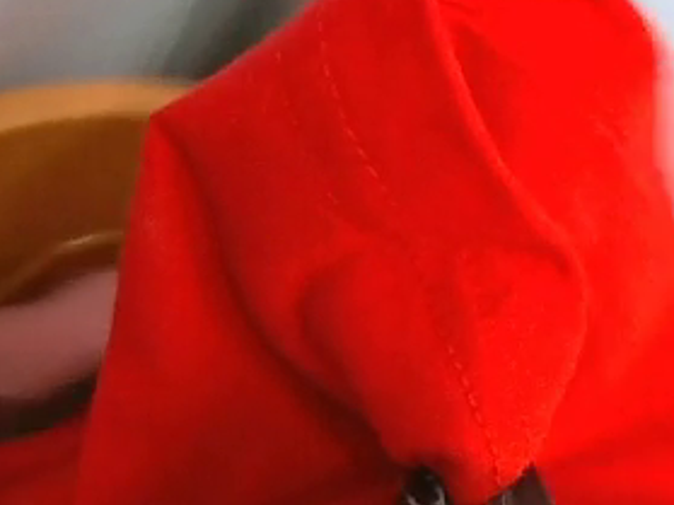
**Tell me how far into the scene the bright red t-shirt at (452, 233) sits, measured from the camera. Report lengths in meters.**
0.133 m.

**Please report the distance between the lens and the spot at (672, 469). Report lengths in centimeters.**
14.7 cm.

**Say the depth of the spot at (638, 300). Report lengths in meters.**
0.145 m.

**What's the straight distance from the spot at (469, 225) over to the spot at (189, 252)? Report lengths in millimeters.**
41 mm.

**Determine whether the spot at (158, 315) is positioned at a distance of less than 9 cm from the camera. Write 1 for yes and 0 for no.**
0

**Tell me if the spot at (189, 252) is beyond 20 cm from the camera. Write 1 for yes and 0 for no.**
0

